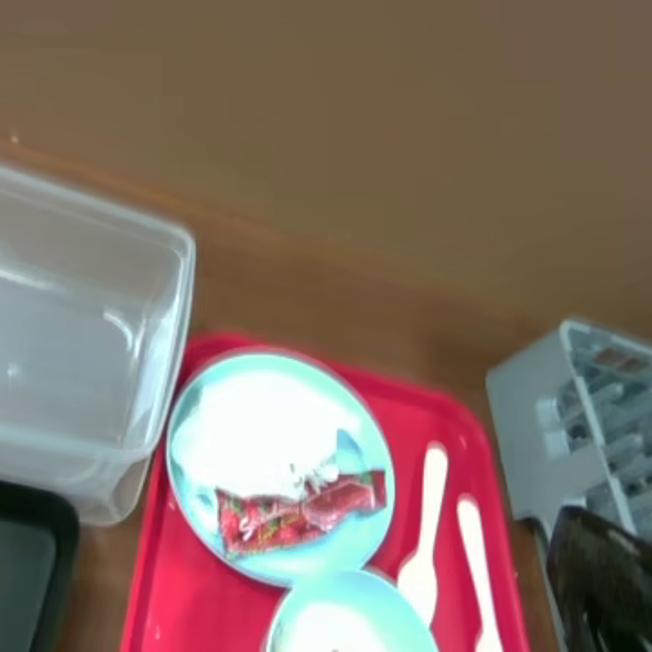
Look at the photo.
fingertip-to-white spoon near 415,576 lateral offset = 10.8 centimetres to the right
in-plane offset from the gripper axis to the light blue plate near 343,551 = 5.4 centimetres to the right, then 26.3 centimetres down
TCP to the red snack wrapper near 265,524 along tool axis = 23.4 centimetres
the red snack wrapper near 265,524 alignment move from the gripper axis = 0.3 centimetres to the left, then 22.9 centimetres down
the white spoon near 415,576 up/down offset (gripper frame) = 28.5 centimetres down
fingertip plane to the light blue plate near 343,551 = 24.3 centimetres
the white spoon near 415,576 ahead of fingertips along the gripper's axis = 23.8 centimetres
